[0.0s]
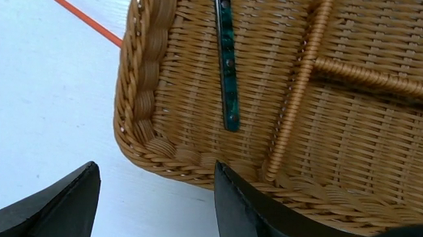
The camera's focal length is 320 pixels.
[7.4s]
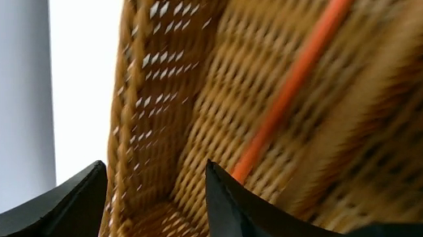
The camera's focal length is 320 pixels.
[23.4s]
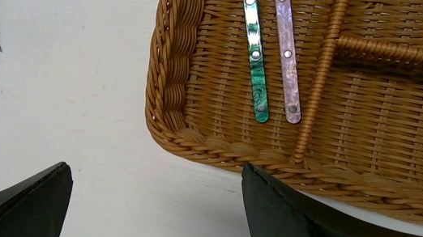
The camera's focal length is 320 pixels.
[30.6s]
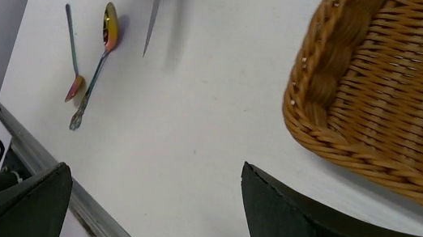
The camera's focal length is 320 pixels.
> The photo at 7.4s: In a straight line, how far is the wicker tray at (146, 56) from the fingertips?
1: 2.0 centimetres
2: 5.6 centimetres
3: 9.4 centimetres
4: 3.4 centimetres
2
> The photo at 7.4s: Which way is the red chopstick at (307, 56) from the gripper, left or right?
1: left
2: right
2
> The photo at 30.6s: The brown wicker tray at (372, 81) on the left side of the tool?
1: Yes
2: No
2
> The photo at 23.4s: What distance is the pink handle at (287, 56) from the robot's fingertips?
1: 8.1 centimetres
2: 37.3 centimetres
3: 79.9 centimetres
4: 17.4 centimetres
4
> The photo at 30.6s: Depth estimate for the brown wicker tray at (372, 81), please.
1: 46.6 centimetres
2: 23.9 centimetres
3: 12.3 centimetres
2
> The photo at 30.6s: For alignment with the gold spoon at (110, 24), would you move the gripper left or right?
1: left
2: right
1
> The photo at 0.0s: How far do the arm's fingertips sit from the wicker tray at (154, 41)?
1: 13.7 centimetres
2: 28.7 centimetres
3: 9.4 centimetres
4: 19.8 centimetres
1
